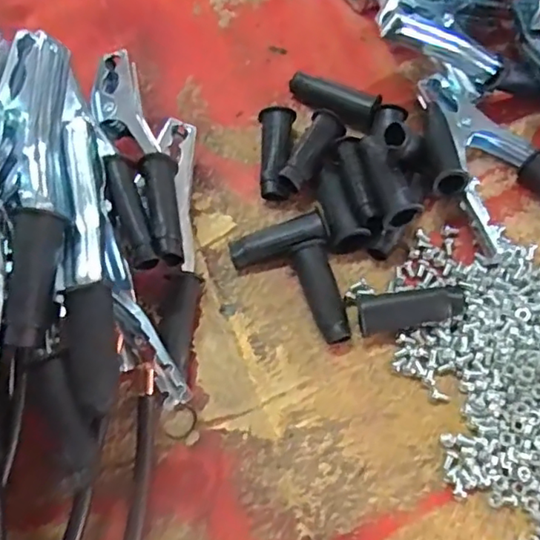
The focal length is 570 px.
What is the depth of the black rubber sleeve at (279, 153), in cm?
37.9
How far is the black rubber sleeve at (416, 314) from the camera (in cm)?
33.1
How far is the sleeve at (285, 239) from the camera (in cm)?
35.2
